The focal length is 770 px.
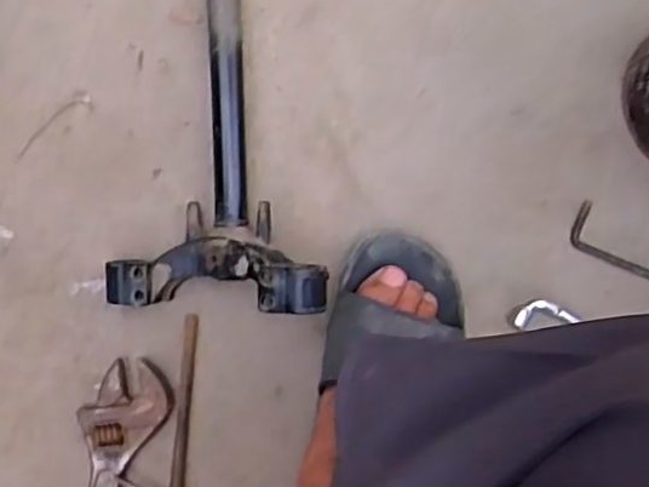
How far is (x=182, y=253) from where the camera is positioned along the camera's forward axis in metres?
0.59

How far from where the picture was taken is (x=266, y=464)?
623 mm

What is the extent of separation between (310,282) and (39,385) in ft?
0.83

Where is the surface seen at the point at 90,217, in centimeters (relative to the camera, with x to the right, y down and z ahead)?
(-18.6, -2.0, 61.5)

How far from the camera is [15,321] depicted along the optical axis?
0.61 m

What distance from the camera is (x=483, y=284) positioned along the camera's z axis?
0.61 m

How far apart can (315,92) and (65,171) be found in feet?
0.68

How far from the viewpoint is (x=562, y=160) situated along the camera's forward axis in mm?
621

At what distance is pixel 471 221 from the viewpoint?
0.61m

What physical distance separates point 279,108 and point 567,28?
0.750 feet

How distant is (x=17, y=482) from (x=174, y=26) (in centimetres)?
38.6

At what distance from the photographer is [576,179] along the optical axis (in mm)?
620

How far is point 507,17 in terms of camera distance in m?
0.61

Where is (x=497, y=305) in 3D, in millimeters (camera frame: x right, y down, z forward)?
(135, 49, 605)

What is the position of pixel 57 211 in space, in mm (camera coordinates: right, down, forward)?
(-212, -25, 615)

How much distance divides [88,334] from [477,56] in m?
0.38

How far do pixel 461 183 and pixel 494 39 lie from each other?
0.11 m

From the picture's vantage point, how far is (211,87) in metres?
0.59
